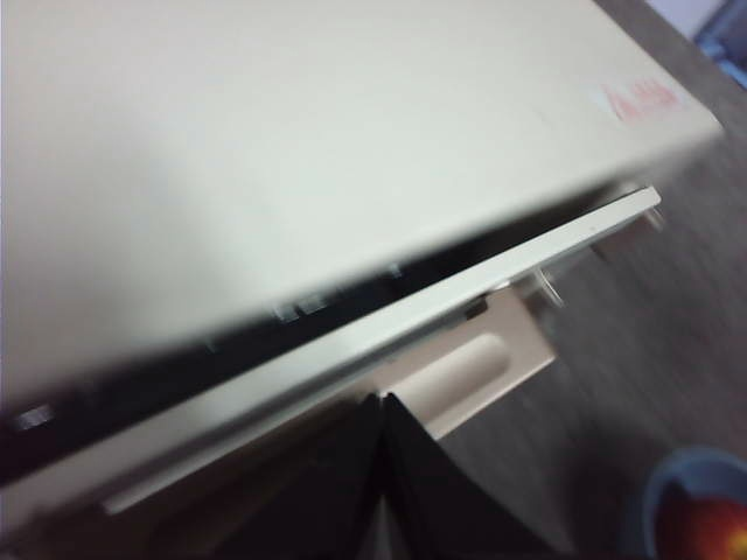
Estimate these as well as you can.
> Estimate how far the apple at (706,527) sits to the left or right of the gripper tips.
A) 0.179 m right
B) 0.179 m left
A
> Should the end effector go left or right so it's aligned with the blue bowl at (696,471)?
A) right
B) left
A
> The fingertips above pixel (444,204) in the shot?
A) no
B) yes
A
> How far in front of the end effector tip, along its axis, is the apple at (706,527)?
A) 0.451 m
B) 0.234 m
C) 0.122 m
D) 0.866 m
C
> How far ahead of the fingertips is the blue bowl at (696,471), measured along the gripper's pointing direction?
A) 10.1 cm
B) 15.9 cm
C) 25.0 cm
B
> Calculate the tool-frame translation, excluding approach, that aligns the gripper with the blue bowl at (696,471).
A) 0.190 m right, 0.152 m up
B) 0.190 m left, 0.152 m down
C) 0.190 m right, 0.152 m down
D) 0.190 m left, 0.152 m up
C
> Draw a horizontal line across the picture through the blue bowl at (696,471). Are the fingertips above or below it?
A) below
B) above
B
